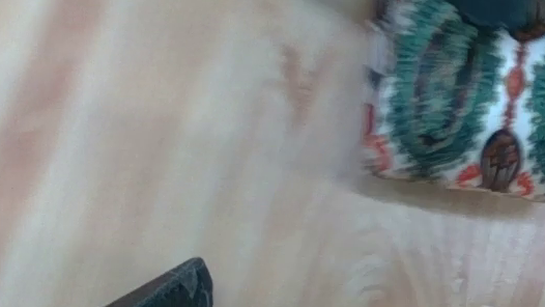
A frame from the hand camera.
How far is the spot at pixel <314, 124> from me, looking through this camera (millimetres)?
182 mm

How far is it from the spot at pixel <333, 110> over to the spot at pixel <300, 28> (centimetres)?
2.4 cm

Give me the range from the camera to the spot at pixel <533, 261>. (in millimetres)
166 mm

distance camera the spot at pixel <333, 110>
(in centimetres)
18.2 cm

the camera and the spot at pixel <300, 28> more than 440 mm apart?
nope

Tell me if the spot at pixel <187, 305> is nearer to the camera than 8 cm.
nope

